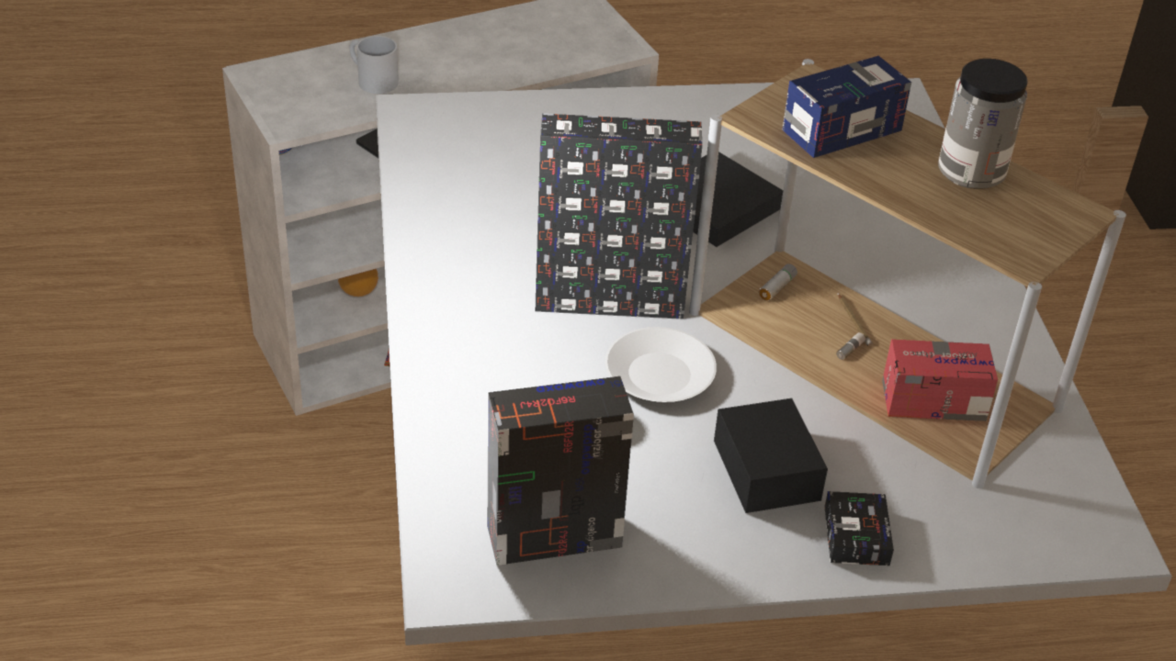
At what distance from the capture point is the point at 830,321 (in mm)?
2268

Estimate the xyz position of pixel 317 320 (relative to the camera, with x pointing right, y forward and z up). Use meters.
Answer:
(-0.554, 3.385, 0.020)

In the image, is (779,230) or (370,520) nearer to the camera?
(779,230)

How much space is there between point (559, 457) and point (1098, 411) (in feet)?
6.770

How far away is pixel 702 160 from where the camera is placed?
2497mm

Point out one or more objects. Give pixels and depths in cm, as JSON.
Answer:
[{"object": "battery", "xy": [777, 282], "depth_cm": 229.6}, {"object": "pencil", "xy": [854, 319], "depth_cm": 226.1}]

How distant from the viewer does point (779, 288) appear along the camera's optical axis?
90.41 inches

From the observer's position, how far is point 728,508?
2005mm

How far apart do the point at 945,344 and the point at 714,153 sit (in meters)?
0.387

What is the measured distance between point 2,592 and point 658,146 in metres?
1.677

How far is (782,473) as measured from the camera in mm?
1974

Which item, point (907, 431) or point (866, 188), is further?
point (907, 431)

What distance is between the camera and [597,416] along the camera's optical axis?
1.799 m

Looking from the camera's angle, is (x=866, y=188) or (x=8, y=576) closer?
(x=866, y=188)

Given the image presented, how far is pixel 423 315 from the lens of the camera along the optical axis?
7.380ft

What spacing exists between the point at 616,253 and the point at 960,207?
1.548ft

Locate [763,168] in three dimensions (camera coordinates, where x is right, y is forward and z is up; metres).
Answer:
(0.269, 2.546, 0.250)

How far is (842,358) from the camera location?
2206 millimetres
